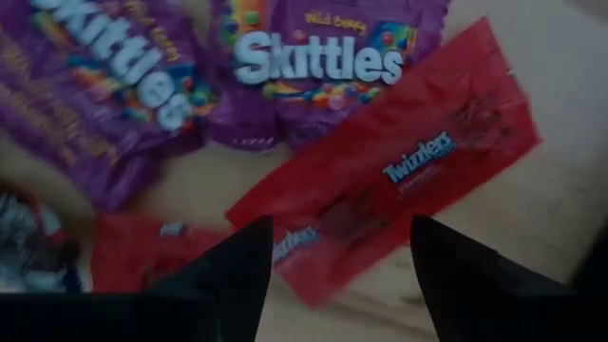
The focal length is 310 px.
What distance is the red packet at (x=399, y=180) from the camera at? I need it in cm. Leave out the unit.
11.0
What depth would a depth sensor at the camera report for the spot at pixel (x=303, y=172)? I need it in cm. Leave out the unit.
10.9
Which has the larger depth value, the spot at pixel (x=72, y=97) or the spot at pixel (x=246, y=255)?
spot at pixel (x=72, y=97)
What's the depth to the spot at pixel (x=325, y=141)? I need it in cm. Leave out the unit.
10.7
